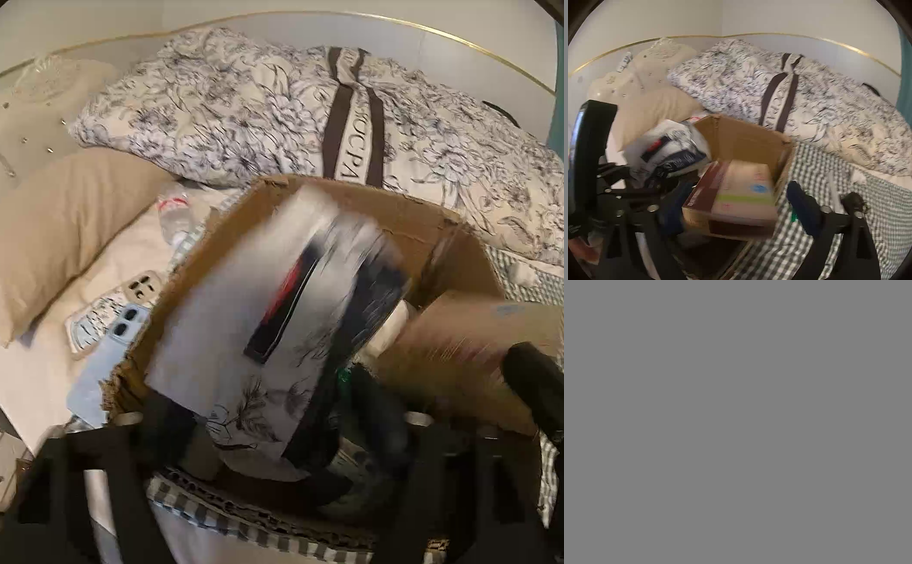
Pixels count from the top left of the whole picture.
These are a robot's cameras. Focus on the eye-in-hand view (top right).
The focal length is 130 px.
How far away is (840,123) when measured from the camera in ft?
1.29

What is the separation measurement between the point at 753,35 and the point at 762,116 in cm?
122.3

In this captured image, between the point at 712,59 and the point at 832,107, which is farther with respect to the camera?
the point at 712,59

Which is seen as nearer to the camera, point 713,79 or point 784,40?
point 713,79

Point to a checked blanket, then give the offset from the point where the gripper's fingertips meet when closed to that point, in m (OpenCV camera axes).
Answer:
(815,172), offset (0.237, 0.051, 0.236)

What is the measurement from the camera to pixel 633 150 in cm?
13.9

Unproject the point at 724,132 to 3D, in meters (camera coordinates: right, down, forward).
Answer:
(-0.040, -0.031, 0.350)

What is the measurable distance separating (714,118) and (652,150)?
20.6 cm

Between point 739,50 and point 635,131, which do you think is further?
point 739,50

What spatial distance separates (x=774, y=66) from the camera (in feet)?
2.23

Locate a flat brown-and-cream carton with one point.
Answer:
[738, 194]

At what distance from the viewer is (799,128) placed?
1.476 feet

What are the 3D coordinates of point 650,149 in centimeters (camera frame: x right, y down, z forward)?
(-12.0, 0.6, 15.0)

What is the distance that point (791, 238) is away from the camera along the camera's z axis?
0.22 metres

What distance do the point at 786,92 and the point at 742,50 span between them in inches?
16.99

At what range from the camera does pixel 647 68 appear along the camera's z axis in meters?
0.78

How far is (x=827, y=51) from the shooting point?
759 millimetres

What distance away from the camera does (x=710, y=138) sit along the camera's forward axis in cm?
35.9

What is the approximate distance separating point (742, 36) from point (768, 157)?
1.54 meters
